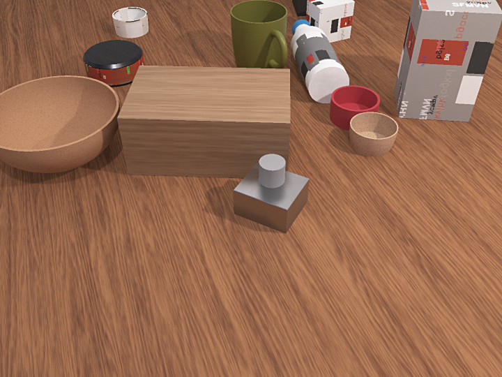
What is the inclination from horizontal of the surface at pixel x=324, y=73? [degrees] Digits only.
90

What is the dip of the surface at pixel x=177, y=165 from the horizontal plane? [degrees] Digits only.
90

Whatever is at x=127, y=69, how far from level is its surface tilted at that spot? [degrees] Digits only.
89

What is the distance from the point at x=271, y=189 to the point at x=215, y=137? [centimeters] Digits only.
8.6

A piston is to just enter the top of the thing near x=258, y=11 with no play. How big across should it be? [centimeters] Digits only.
7.8

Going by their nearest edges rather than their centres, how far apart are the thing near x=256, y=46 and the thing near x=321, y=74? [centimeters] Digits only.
1.1

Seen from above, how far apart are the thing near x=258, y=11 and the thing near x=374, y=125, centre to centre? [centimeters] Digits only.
24.5

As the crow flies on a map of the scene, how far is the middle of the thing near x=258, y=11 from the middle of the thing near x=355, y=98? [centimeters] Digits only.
19.0

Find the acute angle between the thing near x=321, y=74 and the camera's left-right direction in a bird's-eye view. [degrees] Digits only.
82

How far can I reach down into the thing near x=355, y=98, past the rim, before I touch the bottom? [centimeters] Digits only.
2.5

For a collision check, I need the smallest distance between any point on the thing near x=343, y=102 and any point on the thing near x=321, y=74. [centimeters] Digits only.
0.8

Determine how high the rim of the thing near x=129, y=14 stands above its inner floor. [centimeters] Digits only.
2.6

